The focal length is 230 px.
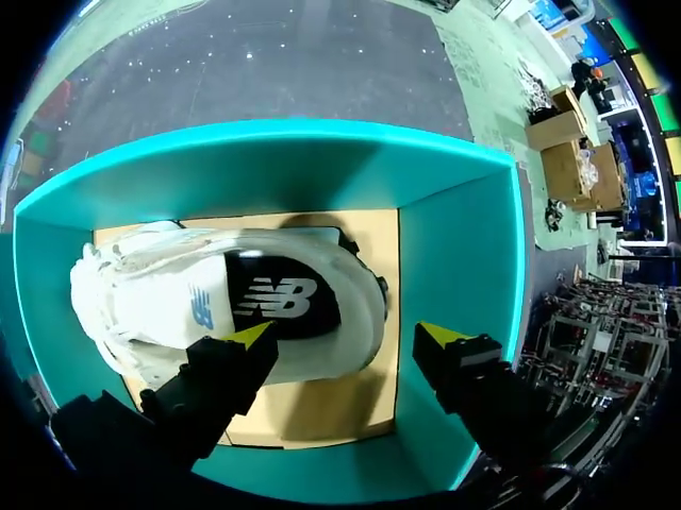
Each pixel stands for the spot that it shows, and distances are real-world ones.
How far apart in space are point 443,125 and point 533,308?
1649mm

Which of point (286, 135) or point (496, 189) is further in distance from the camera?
point (496, 189)

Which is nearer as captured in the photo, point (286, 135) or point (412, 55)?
point (286, 135)

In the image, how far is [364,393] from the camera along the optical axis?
20.7 centimetres

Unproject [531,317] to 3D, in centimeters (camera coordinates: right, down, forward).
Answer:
(160.0, 62.8, 137.1)

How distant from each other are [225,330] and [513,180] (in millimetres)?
168

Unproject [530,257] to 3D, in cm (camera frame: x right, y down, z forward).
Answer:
(30.6, 2.2, 28.0)

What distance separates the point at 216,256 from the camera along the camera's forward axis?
110 millimetres

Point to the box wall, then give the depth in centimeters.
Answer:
(457, 267), 13.2 centimeters

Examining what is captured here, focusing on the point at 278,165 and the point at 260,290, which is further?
the point at 260,290

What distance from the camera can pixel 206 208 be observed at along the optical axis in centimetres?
13.9

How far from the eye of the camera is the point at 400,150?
0.076 m

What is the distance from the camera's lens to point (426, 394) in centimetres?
15.9

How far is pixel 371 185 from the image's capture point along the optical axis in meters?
0.123

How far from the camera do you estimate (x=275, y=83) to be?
88.3cm

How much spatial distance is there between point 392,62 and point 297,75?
625 millimetres

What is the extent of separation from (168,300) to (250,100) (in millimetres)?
1110

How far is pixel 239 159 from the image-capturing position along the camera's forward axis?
73mm
